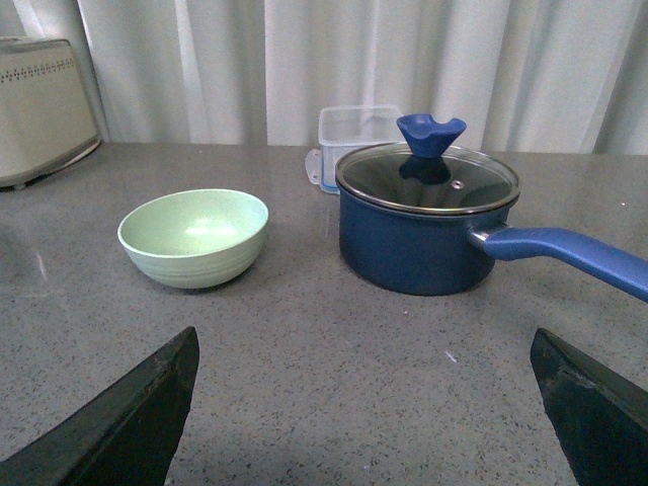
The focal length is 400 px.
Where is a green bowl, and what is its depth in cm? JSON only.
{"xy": [196, 238], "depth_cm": 43.3}
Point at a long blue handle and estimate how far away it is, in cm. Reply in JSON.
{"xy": [601, 260], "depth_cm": 24.7}
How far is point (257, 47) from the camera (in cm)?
68.4
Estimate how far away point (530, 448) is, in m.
0.241
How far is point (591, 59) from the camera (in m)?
0.652
